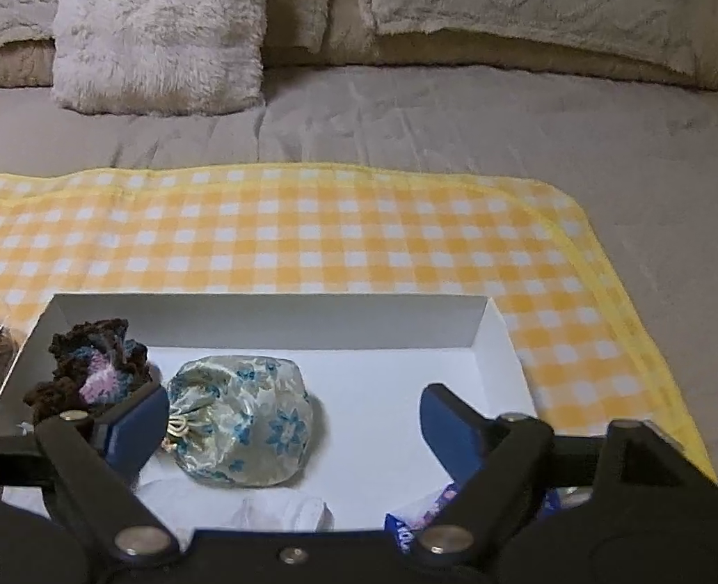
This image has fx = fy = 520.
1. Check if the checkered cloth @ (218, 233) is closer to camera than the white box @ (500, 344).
No
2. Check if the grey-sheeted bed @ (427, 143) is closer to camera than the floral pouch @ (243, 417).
No
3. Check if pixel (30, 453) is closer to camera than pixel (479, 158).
Yes
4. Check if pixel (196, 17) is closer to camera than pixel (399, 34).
Yes
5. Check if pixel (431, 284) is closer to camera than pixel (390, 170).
Yes
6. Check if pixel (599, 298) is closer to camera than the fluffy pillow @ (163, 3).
Yes
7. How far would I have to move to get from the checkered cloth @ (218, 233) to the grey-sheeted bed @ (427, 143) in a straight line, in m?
0.301 m
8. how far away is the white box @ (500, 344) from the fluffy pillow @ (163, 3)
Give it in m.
0.627 m
